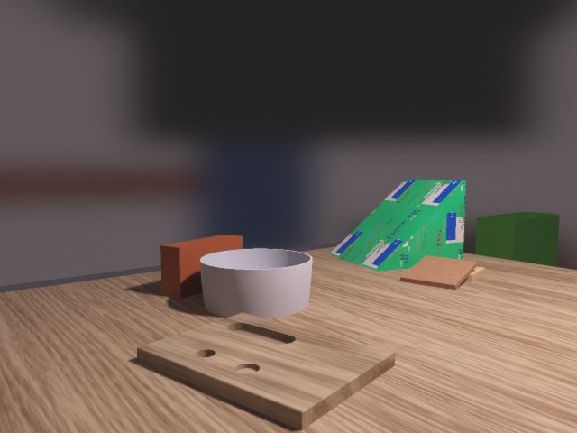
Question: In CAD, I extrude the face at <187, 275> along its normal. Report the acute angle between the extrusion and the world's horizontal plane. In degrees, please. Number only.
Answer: 0

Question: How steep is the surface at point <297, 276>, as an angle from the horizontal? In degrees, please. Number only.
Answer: 87

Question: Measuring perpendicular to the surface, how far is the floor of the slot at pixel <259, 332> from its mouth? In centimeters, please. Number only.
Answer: 0.6

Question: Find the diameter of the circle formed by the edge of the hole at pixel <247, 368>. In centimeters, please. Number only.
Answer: 1.5

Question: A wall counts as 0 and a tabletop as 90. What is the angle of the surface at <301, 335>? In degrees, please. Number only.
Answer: 90

